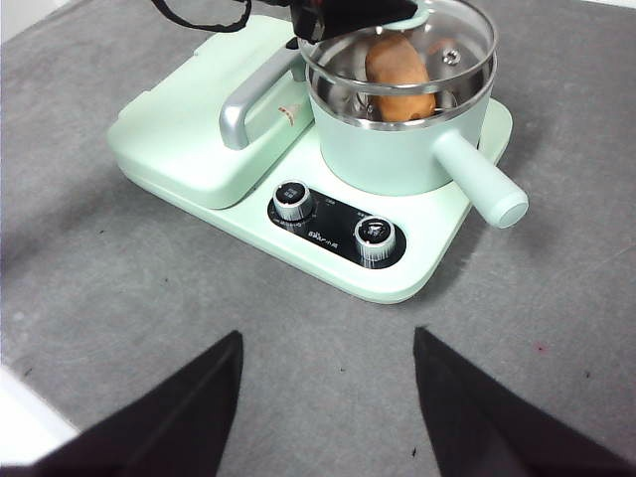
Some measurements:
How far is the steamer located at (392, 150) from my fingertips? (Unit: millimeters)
About 255 mm from the steamer located at (392, 150).
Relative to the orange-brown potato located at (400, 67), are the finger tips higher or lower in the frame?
In the frame, the finger tips appear lower than the orange-brown potato located at (400, 67).
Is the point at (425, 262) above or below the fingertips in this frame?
The point at (425, 262) appears above the fingertips in the frame.
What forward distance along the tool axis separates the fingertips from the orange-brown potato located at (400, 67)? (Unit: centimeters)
28.8 cm from the fingertips.
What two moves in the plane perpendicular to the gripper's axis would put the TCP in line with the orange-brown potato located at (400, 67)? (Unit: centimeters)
It's 6.1 cm right and 6.9 cm up in the gripper's frame.
